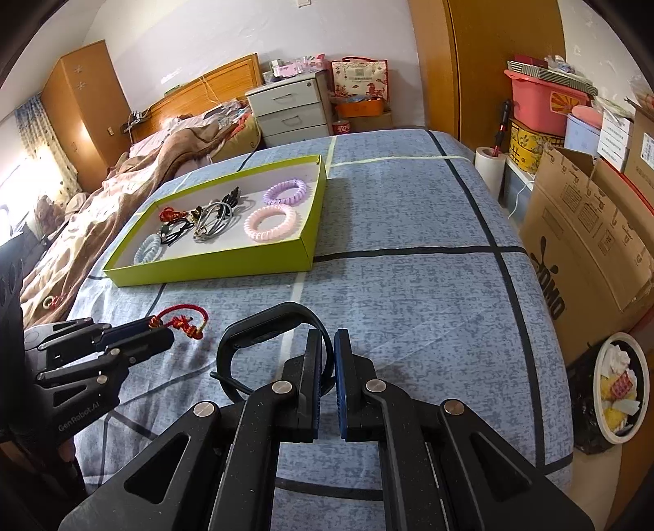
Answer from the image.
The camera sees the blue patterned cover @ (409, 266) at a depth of 6.9 in.
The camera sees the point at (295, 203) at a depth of 10.2 in.
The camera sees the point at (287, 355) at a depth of 6.0 in.
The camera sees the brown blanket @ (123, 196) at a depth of 26.8 in.
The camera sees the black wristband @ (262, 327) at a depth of 5.0 in.
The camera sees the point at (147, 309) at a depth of 8.2 in.
